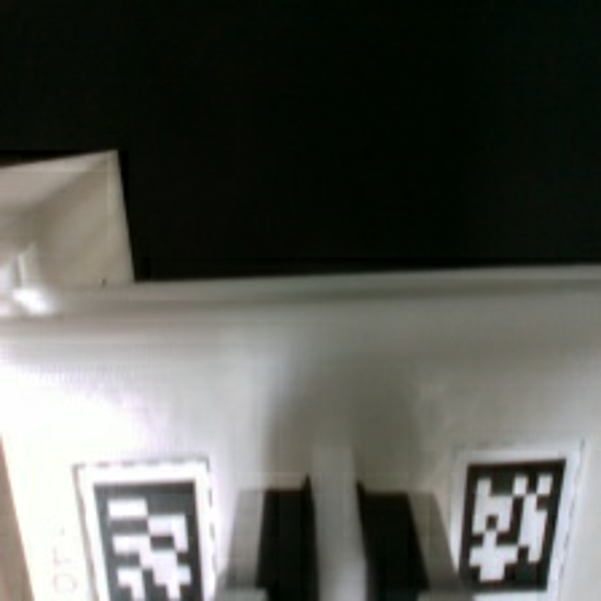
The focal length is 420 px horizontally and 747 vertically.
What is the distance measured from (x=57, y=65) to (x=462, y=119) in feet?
0.401

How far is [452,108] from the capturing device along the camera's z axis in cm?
13.0

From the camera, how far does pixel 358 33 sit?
0.411 feet

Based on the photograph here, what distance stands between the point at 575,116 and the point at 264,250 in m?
0.099

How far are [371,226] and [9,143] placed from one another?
0.113 meters

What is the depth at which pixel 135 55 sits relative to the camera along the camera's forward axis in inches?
4.96

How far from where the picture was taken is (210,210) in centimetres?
13.5

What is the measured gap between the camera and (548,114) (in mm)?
130

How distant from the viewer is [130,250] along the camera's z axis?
0.448 feet

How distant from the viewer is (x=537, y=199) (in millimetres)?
135

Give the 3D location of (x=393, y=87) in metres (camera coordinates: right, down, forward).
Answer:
(0.027, -0.035, 0.128)

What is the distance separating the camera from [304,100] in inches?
5.07

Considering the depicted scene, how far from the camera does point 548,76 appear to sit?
5.04 inches

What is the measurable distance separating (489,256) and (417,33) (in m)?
0.047

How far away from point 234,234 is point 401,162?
0.178 feet

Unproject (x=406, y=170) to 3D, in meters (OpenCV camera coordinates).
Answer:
(0.032, -0.022, 0.133)

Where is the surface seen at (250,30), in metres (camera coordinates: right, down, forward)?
(-0.016, -0.044, 0.125)
